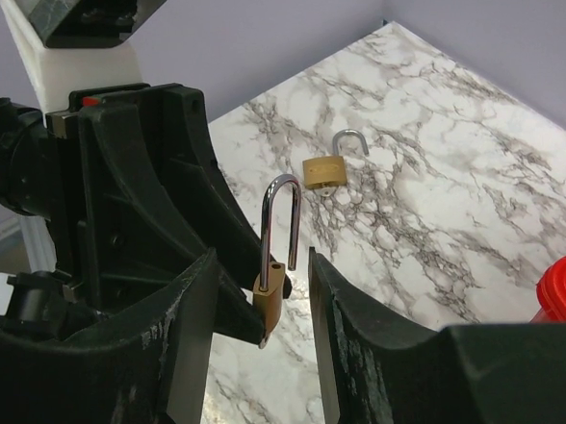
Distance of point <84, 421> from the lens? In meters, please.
Approx. 0.055m

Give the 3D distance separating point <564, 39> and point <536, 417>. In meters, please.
Approx. 0.673m

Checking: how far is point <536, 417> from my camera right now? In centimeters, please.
Approx. 2.9cm

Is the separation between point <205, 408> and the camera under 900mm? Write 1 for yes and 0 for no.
1

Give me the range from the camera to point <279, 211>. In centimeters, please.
Approx. 59.7cm

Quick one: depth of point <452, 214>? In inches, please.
Approx. 21.6in

